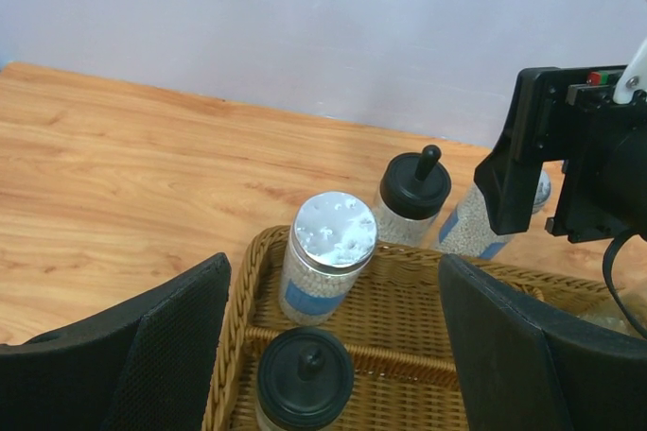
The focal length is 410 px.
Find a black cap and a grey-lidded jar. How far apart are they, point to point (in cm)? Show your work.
Black cap: pixel (305, 378), depth ~ 25.1 cm
Grey-lidded jar: pixel (332, 232), depth ~ 26.7 cm
Difference across the image ~ 9.1 cm
Depth difference = 26.7 - 25.1 = 1.6 cm
Straight-line distance = sqrt(difference across the image**2 + depth difference**2) = sqrt(9.1**2 + 1.6**2) = 9.2 cm
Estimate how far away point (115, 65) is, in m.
0.513
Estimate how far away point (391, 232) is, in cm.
39.6
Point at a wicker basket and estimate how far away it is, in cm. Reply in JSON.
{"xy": [388, 322], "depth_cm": 39.9}
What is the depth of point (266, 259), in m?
0.372
